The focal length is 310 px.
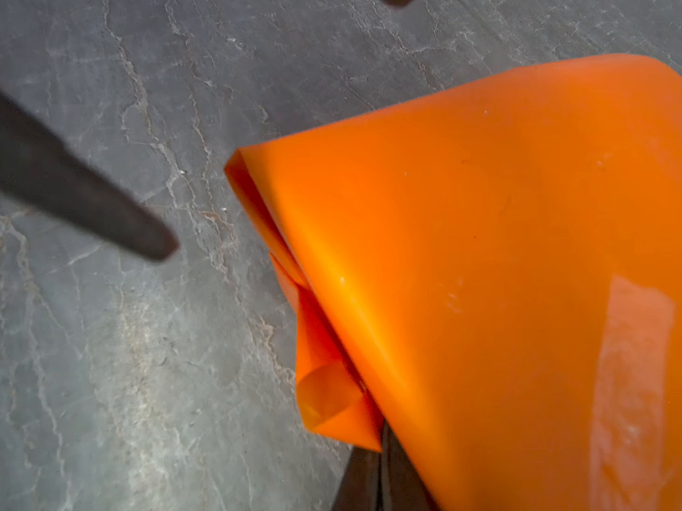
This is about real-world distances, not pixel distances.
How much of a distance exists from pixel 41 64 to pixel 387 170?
248 millimetres

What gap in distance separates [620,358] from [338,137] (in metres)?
0.10

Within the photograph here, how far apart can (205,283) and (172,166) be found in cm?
7.3

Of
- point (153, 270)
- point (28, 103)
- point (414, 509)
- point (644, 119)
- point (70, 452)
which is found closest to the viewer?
point (414, 509)

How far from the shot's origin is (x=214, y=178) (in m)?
0.19

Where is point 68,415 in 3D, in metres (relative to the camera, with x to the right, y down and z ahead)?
(-0.111, 0.062, 0.145)

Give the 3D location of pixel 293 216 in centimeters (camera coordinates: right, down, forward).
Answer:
(-1.2, -1.0, 8.8)

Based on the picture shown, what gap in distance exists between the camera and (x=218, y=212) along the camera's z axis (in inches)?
7.27

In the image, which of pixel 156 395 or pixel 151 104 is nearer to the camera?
pixel 156 395

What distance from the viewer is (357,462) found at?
0.240 feet

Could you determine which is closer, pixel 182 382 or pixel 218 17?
pixel 182 382

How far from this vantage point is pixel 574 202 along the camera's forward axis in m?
0.10

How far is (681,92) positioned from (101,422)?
0.29 m

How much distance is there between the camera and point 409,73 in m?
0.24

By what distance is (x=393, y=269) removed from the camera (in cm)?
8.1

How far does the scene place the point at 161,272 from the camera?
170 millimetres

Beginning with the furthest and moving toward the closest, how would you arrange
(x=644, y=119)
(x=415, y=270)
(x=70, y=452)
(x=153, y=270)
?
(x=153, y=270), (x=70, y=452), (x=644, y=119), (x=415, y=270)

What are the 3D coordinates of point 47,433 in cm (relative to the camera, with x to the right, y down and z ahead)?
(-11.7, 6.7, 14.3)

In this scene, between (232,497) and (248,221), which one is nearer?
(232,497)

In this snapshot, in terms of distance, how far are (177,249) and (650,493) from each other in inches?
7.79

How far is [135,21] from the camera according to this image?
0.24 meters

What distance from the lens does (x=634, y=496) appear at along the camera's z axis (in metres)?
0.06

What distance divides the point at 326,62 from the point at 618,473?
261 mm
